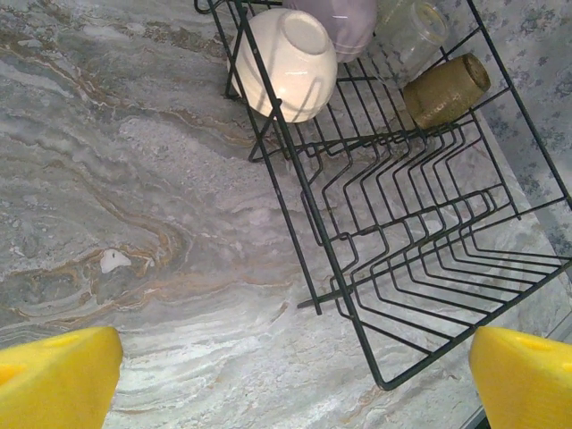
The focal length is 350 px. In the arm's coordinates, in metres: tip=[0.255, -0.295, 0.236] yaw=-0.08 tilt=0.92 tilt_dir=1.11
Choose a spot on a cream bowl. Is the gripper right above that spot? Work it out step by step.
Cream bowl: at (297, 51)
Where the gripper would land: (174, 353)
Error right in the picture ≈ 0.059 m
Error up in the picture ≈ 0.248 m
Picture right, in the arm's axes = (cos(yaw), sin(yaw)) = (cos(-0.08), sin(-0.08)) = (0.997, -0.080)
Picture up, in the arm's axes = (-sin(yaw), cos(yaw)) = (0.080, 0.997)
Move = error right * picture right + error up * picture up = 0.059 * (0.997, -0.080) + 0.248 * (0.080, 0.997) = (0.079, 0.243) m
New position = tip + move = (0.255, -0.295) + (0.079, 0.243) = (0.334, -0.052) m
Length of the move = sqrt(0.079^2 + 0.243^2) = 0.256 m
Lined up (within 0.02 m)? 0.256 >= 0.02, so no
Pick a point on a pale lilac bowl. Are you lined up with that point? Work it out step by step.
Pale lilac bowl: at (349, 21)
Where the gripper would land: (174, 353)
Error right in the picture ≈ 0.127 m
Error up in the picture ≈ 0.332 m
Picture right, in the arm's axes = (cos(yaw), sin(yaw)) = (cos(-0.08), sin(-0.08)) = (0.997, -0.080)
Picture up, in the arm's axes = (-sin(yaw), cos(yaw)) = (0.080, 0.997)
Move = error right * picture right + error up * picture up = 0.127 * (0.997, -0.080) + 0.332 * (0.080, 0.997) = (0.153, 0.321) m
New position = tip + move = (0.255, -0.295) + (0.153, 0.321) = (0.408, 0.026) m
Length of the move = sqrt(0.153^2 + 0.321^2) = 0.356 m
Lined up (within 0.02 m)? 0.356 >= 0.02, so no
